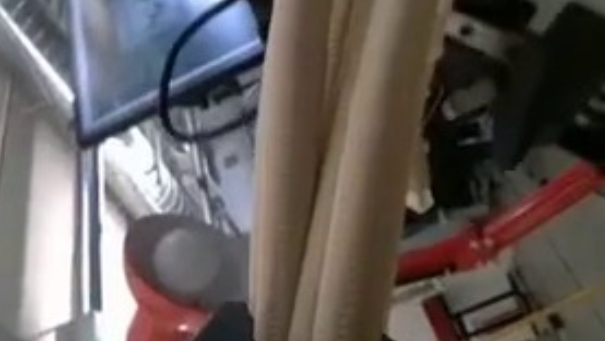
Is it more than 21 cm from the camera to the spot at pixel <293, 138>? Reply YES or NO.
NO
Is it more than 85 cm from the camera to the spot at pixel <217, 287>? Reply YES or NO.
NO
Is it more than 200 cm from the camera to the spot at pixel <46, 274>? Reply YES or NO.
YES
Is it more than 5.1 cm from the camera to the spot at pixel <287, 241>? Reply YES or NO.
YES
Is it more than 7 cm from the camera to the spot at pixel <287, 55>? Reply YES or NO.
YES
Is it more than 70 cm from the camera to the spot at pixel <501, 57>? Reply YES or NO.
NO
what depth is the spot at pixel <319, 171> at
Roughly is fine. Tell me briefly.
The distance from the camera to the spot at pixel <319, 171> is 9 cm.
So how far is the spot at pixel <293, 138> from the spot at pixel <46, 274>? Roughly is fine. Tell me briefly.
From the spot at pixel <293, 138> to the spot at pixel <46, 274> it is 391 cm.
